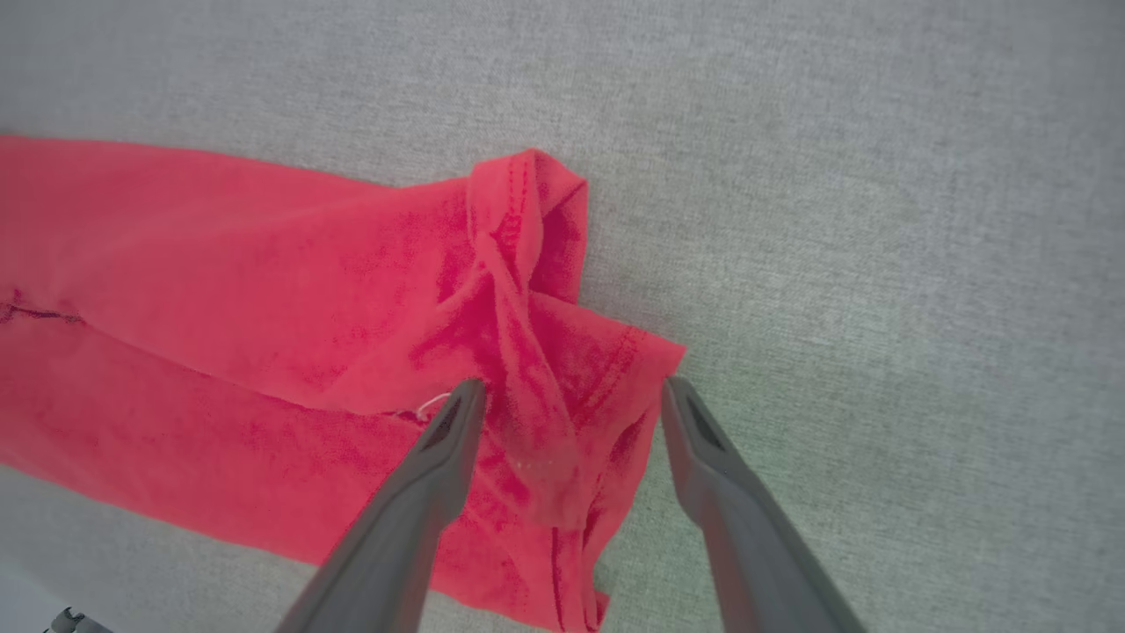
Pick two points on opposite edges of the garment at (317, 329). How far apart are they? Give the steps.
True size: about 13.8 cm
Edge pixels: (258, 546), (358, 182)
Apparent size = sqrt((358 - 258)^2 + (546 - 182)^2) = 377 px
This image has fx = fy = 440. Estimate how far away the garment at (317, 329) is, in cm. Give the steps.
Distance from the camera = focal length * true size / apparent size = 440 * 13.8 / 377 = 16.1 cm
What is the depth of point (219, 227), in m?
0.153
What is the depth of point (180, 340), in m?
0.152
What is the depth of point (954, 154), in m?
0.137
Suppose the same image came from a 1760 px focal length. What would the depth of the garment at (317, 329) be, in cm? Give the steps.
Distance from the camera = focal length * true size / apparent size = 1760 * 13.8 / 377 = 64.4 cm
